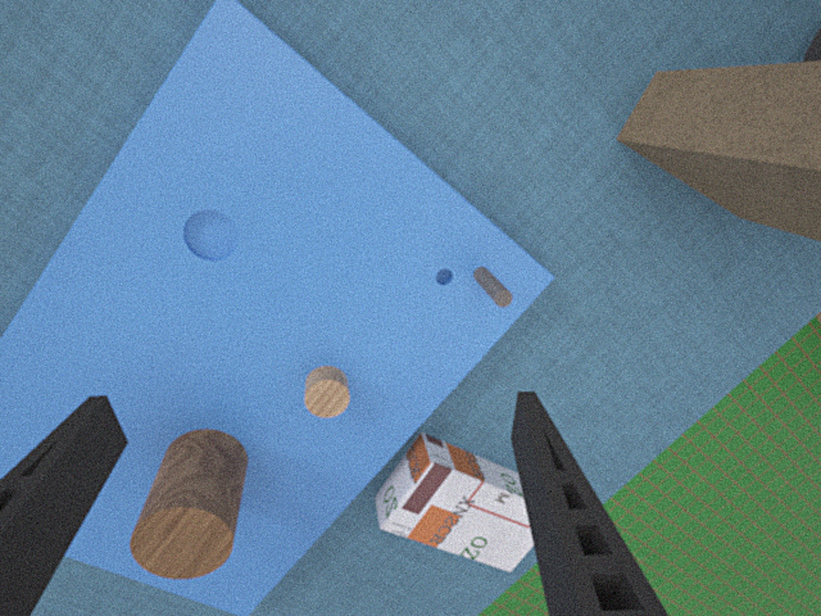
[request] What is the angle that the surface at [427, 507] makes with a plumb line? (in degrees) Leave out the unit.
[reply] 90
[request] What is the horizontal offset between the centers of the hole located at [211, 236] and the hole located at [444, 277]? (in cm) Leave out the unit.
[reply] 8.5
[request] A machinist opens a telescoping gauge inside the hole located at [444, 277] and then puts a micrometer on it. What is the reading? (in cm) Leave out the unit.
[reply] 0.7
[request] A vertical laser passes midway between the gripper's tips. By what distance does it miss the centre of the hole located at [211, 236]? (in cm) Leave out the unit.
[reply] 4.5
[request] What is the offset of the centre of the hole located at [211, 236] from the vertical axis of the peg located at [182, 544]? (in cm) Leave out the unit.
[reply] 9.6
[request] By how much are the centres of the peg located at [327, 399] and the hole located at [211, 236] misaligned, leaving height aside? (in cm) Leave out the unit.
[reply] 7.2
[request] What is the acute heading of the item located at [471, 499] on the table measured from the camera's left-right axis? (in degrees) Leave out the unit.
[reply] 33
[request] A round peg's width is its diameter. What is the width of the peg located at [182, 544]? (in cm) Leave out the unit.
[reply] 3.3
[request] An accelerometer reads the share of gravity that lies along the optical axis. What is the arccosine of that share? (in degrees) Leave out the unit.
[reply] 25
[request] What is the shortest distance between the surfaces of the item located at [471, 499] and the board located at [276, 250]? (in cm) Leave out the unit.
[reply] 0.9
